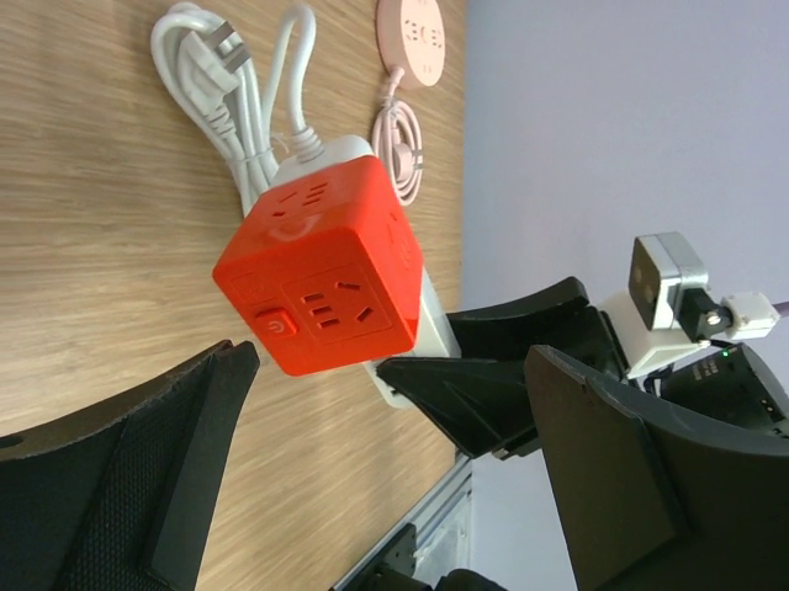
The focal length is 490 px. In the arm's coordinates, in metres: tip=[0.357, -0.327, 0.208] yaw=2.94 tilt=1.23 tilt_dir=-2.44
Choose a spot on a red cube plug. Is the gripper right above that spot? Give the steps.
Red cube plug: at (328, 276)
Going straight down, the gripper lands at: (57, 325)
Error right in the image ≈ 0.005 m
Error up in the image ≈ 0.025 m
Image right, in the arm's axes = (cos(yaw), sin(yaw)) = (cos(2.94), sin(2.94)) = (-0.980, 0.200)
Image up, in the arm's axes = (-sin(yaw), cos(yaw)) = (-0.200, -0.980)
Move = error right * image right + error up * image up = 0.005 * (-0.980, 0.200) + 0.025 * (-0.200, -0.980) = (-0.010, -0.024) m
Target = tip + move = (0.357, -0.327) + (-0.010, -0.024) = (0.347, -0.351) m
Distance to move = sqrt((-0.010)^2 + (-0.024)^2) = 0.026 m
Lined up (within 0.02 m)? 0.026 >= 0.02, so no
